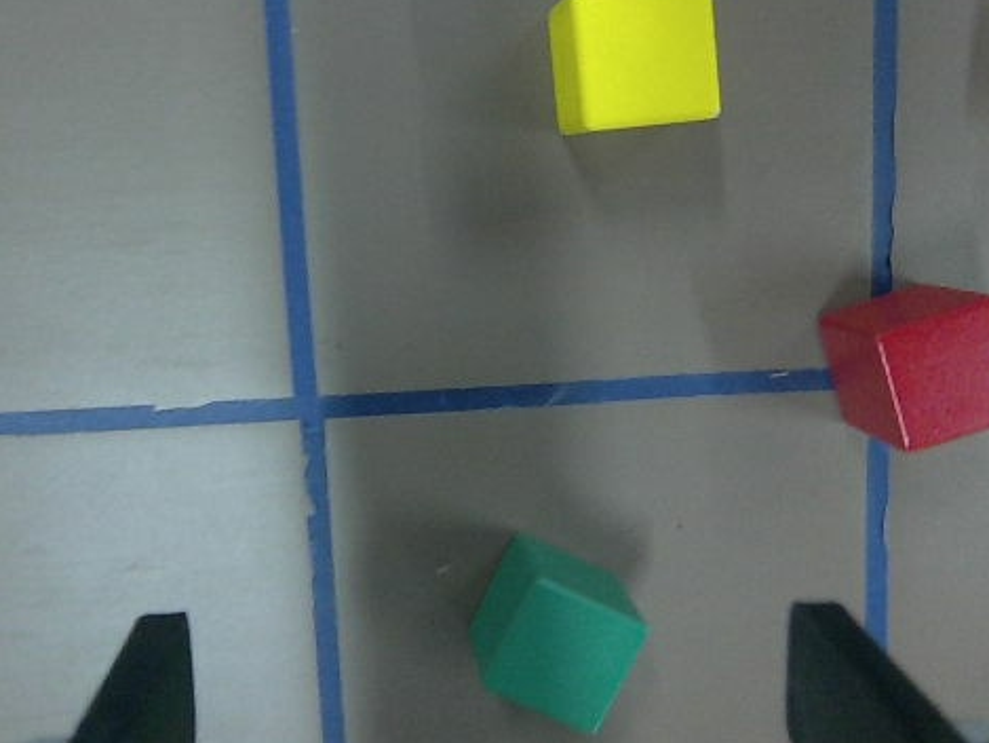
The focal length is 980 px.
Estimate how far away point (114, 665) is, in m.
0.129
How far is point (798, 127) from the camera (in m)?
0.395
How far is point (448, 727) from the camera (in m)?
0.418
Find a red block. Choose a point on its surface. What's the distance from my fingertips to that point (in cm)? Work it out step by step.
Where the fingertips would meet: pixel (482, 629), depth ≈ 16.0 cm
Red block: pixel (922, 364), depth ≈ 35.9 cm
Ahead = object depth − fingertip depth = 35.9 − 16.0 = 19.9 cm
Right of the fingertips ≈ 17.7 cm
Down from the fingertips ≈ -2.6 cm
Straight-line distance = √(ahead² + right² + down²) = √(19.9² + 17.7² + (-2.6)²) = 26.8 cm
